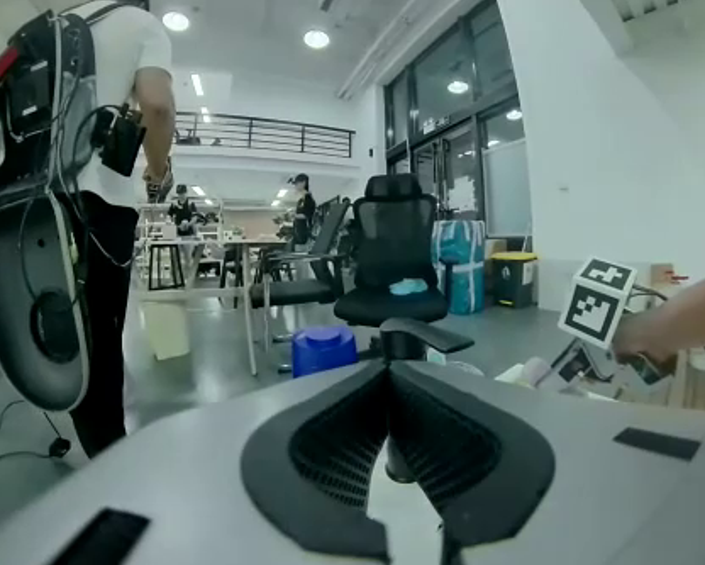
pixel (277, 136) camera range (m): 4.90
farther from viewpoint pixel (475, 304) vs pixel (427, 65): pixel (427, 65)
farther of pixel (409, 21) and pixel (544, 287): pixel (409, 21)
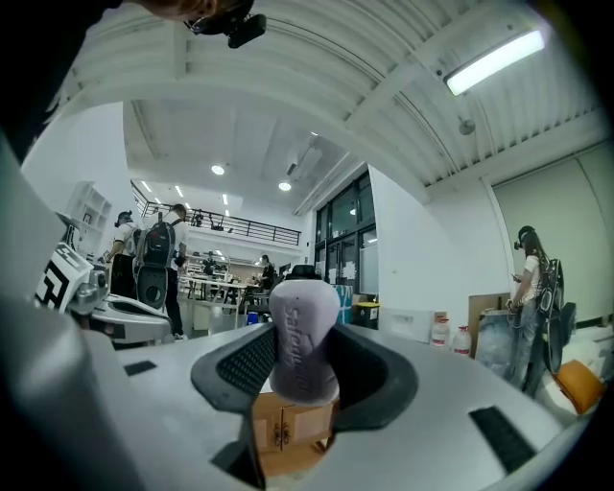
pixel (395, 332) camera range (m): 2.10
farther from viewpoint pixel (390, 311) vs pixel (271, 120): pixel (271, 120)
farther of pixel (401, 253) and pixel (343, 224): pixel (343, 224)
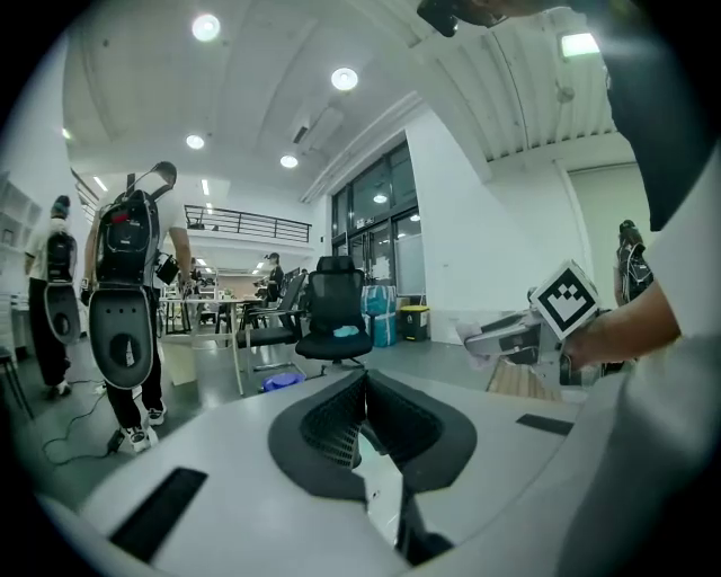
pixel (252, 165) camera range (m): 3.99
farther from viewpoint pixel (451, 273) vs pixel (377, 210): pixel (377, 210)
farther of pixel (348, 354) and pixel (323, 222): pixel (323, 222)
